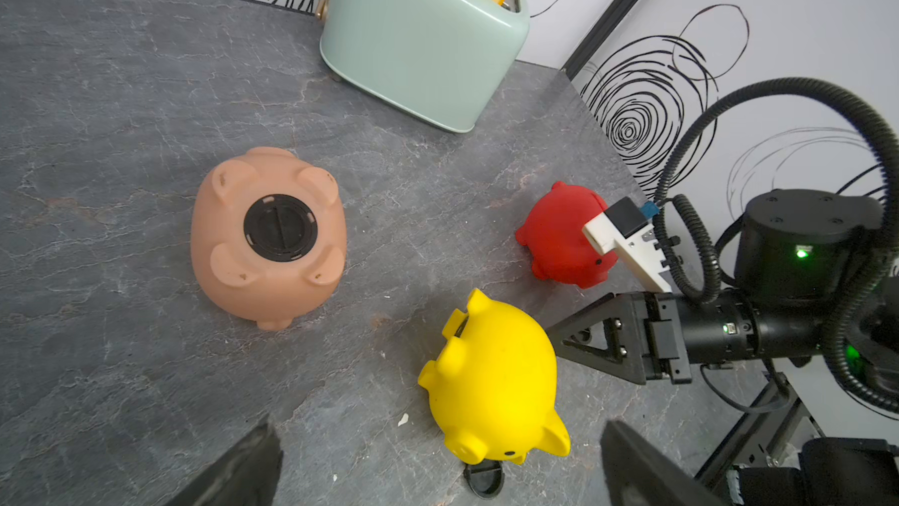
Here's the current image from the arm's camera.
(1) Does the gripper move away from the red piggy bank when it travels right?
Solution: No.
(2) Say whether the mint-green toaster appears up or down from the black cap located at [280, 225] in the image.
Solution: up
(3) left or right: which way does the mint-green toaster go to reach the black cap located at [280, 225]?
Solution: left
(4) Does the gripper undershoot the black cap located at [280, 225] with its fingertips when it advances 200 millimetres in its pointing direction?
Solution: No.
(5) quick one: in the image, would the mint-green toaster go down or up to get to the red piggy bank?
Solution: down
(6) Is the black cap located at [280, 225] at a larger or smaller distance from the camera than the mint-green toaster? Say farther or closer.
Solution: closer
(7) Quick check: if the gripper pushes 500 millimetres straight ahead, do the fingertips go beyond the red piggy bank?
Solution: Yes.
